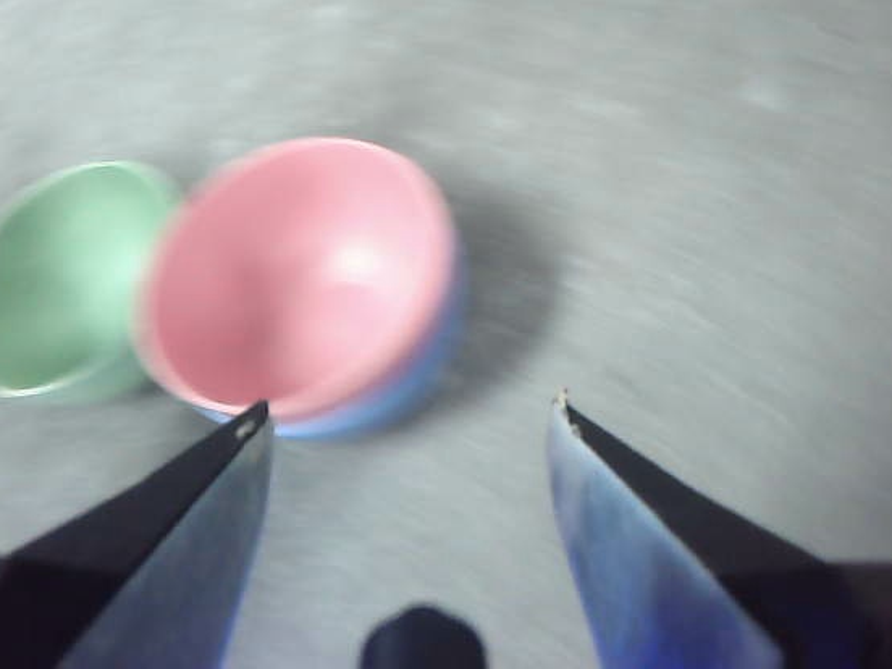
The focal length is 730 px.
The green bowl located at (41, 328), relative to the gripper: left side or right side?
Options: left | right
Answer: left
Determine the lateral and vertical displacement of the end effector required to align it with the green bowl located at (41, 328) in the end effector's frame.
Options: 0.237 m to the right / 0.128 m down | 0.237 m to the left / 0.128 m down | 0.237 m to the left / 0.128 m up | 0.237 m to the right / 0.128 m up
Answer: 0.237 m to the left / 0.128 m down
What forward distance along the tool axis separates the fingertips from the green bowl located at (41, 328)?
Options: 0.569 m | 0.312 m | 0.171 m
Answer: 0.312 m
